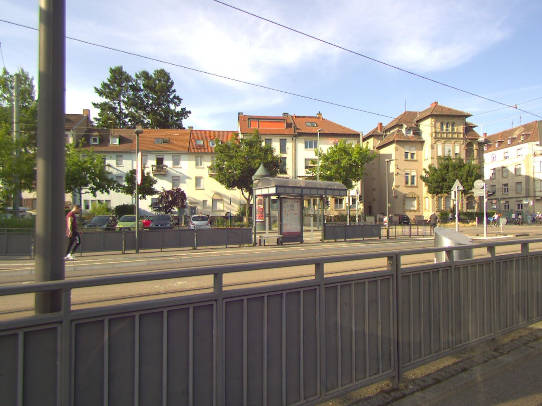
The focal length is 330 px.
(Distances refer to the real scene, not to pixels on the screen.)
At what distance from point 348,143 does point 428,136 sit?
57.0 ft

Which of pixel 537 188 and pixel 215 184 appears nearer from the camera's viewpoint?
pixel 215 184

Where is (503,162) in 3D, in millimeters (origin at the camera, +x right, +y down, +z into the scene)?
(46799, -7891, 69861)

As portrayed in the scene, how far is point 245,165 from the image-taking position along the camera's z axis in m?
36.2

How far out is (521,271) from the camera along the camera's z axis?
368cm

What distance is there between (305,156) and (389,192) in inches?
582

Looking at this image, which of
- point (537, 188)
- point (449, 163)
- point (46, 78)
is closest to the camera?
point (46, 78)

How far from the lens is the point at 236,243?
14.9 metres

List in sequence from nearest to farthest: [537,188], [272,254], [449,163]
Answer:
[272,254] → [449,163] → [537,188]

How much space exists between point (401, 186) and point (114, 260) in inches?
1966

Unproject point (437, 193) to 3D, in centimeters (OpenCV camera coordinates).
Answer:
(2494, -131, 5160)

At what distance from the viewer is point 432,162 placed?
5137 centimetres

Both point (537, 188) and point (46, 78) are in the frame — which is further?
point (537, 188)

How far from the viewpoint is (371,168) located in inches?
2261

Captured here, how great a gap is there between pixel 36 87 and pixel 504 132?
8970 centimetres

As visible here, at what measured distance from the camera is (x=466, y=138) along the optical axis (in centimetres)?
5252

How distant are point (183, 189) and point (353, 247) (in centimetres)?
3680

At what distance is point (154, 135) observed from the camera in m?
49.2

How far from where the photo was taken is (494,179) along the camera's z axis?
72283mm

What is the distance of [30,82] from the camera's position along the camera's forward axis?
127 centimetres

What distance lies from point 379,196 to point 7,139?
166ft

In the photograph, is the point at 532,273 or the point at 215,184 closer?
the point at 532,273

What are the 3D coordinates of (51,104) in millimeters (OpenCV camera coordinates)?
(-912, -393, 1343)
